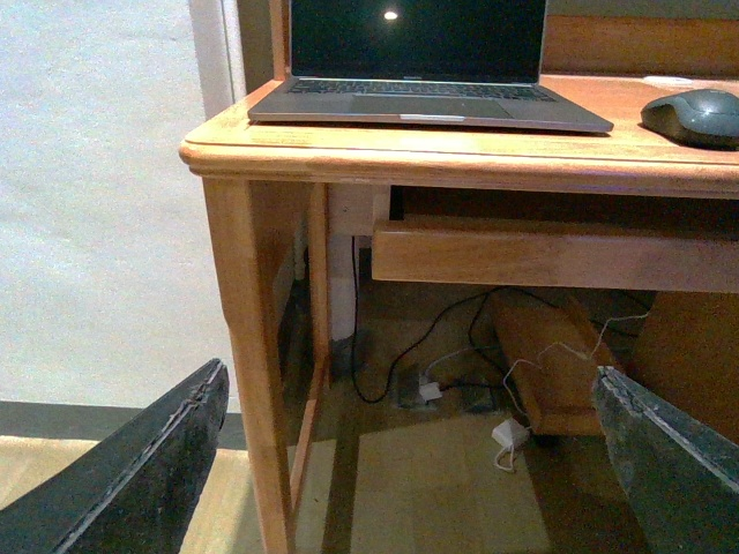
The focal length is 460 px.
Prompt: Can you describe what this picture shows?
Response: An open laptop and a dark mouse sit on a wooden desk against a pale wall, with cables and a white power adapter on the floor underneath, and dark gripper fingers at the lower edges of the view.

Prompt: Looking from the camera, how much further away is the surface at (x=470, y=369) than the surface at (x=126, y=100)? Measure in centimeters. Reply in plain English.
Response: Depth difference is 61.1 cm.

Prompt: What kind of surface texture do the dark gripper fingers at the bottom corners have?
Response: Fine parallel ridges

Prompt: how far behind the surface at (x=677, y=425), depth-wise, is the pull-out shelf @ (x=554, y=255)? Measure in centimeters. Reply in plain English.
Response: 28.5 cm, approximately.

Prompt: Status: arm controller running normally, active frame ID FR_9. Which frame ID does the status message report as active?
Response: The active frame ID is FR_9.

